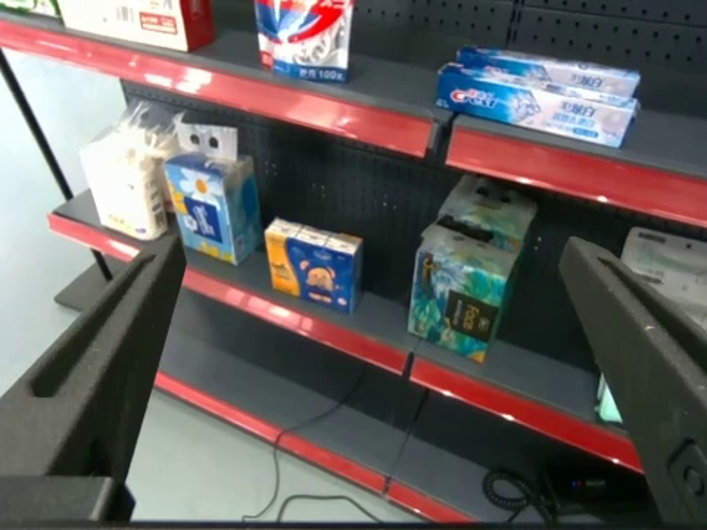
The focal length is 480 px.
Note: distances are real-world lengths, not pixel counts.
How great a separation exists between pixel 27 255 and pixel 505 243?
4.965 feet

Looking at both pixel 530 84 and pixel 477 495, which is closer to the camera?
pixel 530 84

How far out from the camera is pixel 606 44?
25.78 inches

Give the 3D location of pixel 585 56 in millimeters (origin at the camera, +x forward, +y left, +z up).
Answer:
(670, -316, 284)

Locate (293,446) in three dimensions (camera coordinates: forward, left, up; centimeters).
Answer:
(102.1, 12.5, -38.5)

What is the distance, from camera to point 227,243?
86.1 centimetres

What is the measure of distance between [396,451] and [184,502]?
1.518ft

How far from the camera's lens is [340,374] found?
112.9cm

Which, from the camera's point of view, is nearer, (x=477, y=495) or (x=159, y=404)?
(x=477, y=495)

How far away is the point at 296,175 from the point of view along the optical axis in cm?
95.1

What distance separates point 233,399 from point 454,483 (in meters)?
0.498

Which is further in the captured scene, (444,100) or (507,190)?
(507,190)

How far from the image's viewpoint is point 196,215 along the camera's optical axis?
85.5cm

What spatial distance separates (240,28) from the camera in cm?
72.2

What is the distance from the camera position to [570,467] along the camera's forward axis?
98.4 centimetres

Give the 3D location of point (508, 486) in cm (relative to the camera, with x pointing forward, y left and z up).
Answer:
(96.9, -31.1, -44.3)

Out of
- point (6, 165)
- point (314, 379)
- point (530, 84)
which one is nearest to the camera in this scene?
point (530, 84)

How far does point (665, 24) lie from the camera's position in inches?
24.44

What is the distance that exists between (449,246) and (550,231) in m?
0.229

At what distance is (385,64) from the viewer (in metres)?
0.635

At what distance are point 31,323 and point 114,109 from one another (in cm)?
125.1

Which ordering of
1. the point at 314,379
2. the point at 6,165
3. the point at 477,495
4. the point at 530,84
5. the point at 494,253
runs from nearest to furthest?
the point at 530,84 < the point at 494,253 < the point at 477,495 < the point at 314,379 < the point at 6,165

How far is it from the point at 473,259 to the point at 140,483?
87.5 centimetres
